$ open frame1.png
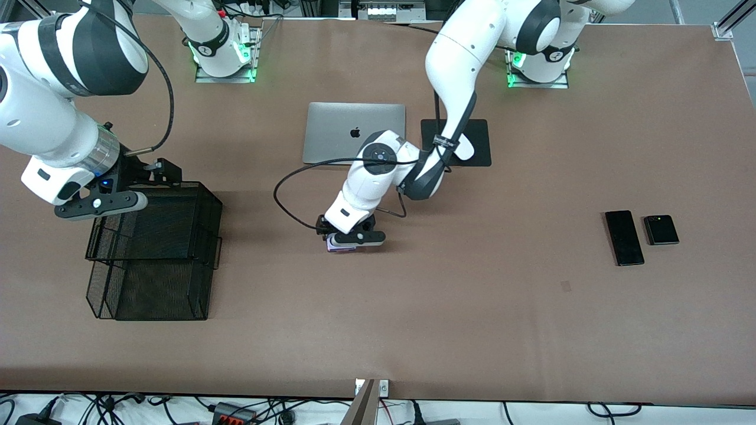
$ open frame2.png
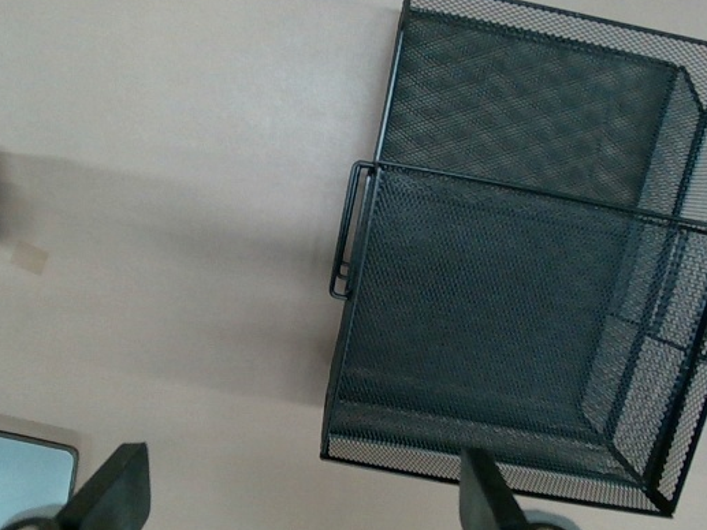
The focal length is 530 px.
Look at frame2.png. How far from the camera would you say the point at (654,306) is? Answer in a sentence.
It's 16.7 in away.
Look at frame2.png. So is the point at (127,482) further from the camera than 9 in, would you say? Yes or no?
no
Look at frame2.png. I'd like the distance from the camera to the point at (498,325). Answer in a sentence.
That's 19.4 in.
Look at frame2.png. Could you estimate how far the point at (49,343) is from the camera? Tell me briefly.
Roughly 19.2 in.
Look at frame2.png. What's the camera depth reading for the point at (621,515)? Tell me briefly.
Around 21.1 in.
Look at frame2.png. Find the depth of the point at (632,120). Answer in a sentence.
It's about 18.3 in away.
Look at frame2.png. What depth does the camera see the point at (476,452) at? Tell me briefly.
5.6 in or so.
